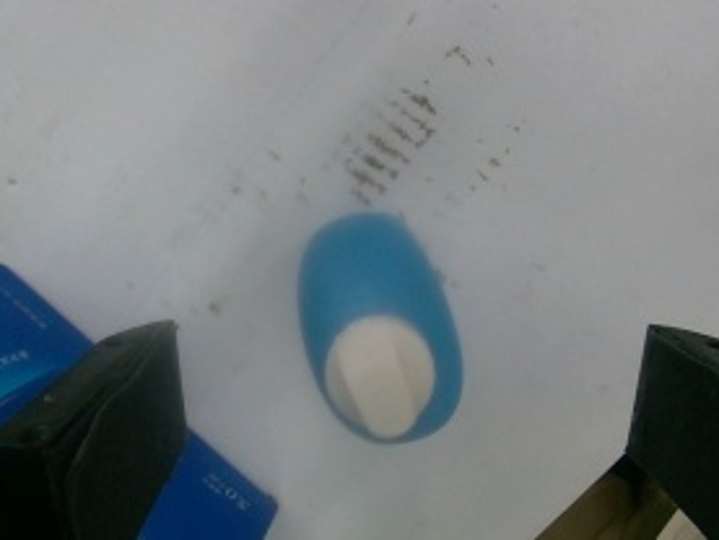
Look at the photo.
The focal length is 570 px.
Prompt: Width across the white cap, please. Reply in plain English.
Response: Around 32 millimetres across.

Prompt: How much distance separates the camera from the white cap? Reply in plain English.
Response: That's 161 millimetres.

